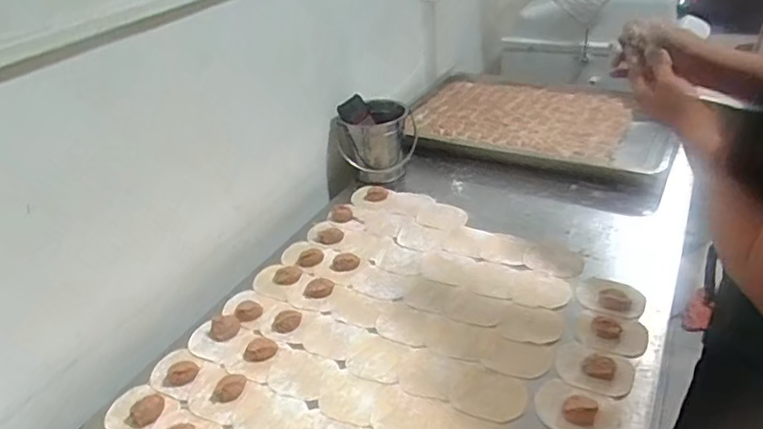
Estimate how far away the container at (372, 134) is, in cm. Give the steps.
Opposite edges: (377, 98), (377, 184)
Actual size ≈ 17.5 cm
Size in the image = 184 − 98 = 86 px
Focal length ≈ 560 px
Depth = focal length × actual size / size in the image = 560 × 17.5 / 86 = 114.0 cm
